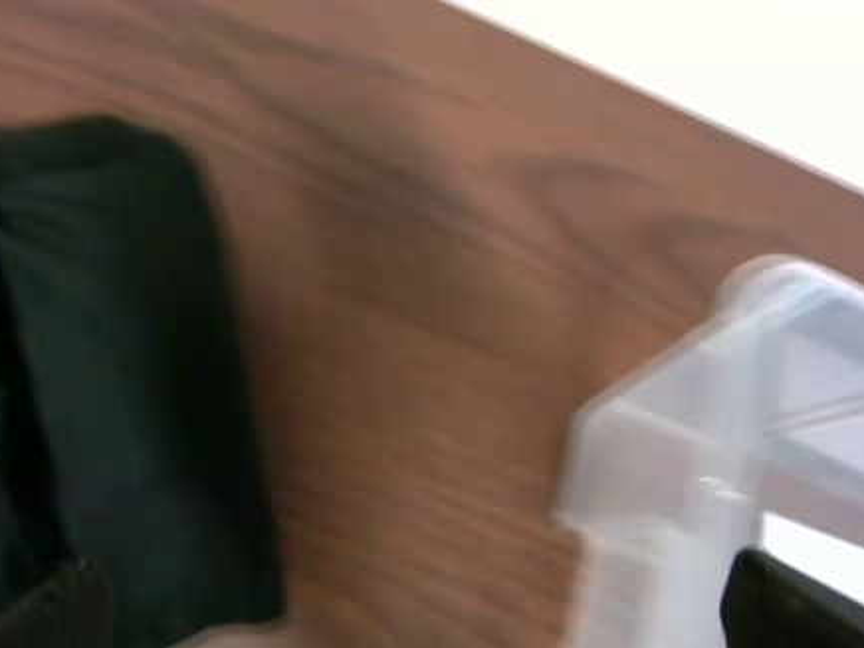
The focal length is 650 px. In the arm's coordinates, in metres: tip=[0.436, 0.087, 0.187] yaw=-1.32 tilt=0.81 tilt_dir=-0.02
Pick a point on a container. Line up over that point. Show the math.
Container: at (819, 434)
Where the gripper would land: (282, 575)
Offset right in the image: about 0.236 m
Offset up in the image: about 0.063 m
Image right, in the arm's axes = (cos(yaw), sin(yaw)) = (cos(-1.32), sin(-1.32)) = (0.248, -0.969)
Image up, in the arm's axes = (-sin(yaw), cos(yaw)) = (0.969, 0.248)
Move = offset right * image right + offset up * image up = 0.236 * (0.248, -0.969) + 0.063 * (0.969, 0.248) = (0.120, -0.213) m
New position = tip + move = (0.436, 0.087) + (0.120, -0.213) = (0.556, -0.126) m
Distance to move = sqrt(0.120^2 + (-0.213)^2) = 0.244 m
Lined up before moving (within 0.02 m)? 0.244 >= 0.02, so no
